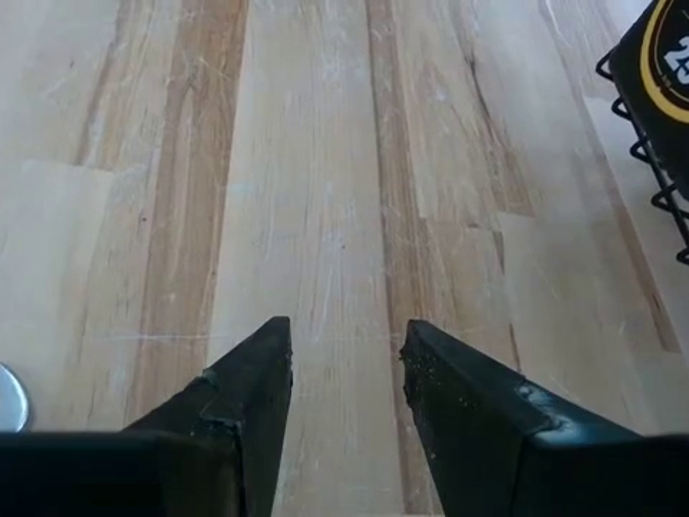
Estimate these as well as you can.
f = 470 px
Prompt: Give me the depth of point (501, 398). [mm] Just the number.
Response: 69

Prompt: Give me the range from the camera to point (306, 201). [mm] Just the number.
Response: 200

Prompt: how about point (224, 73), is it farther than 300 millimeters from the camera
Response: No.

Prompt: I'd like the distance from the camera to point (471, 445). [mm] Just the number.
Response: 72

